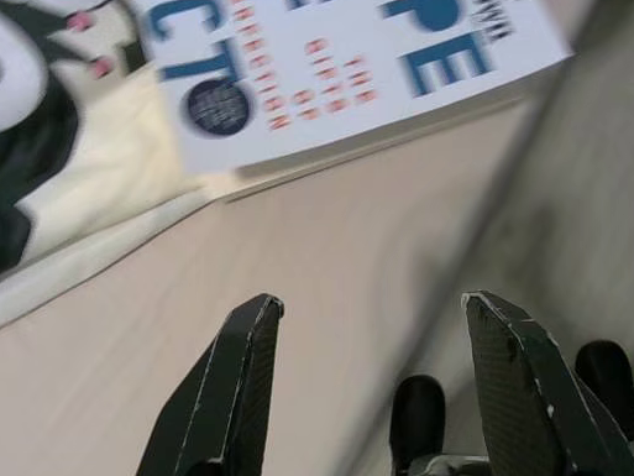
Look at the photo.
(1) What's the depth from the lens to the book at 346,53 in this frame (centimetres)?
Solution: 26.7 cm
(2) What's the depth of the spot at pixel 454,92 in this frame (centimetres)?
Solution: 25.8 cm
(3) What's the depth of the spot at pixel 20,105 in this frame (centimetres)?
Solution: 28.9 cm
